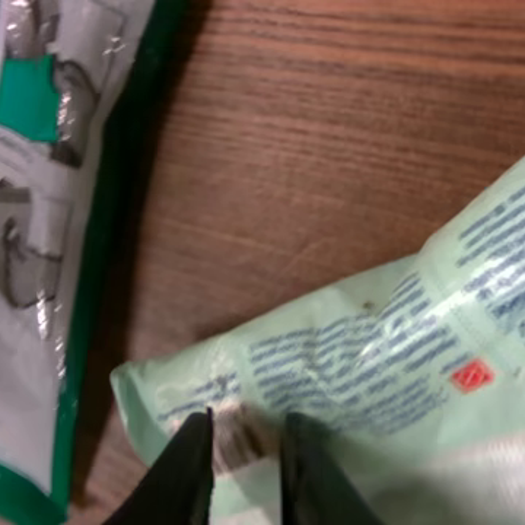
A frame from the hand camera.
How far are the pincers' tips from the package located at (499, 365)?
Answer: ~1.9in
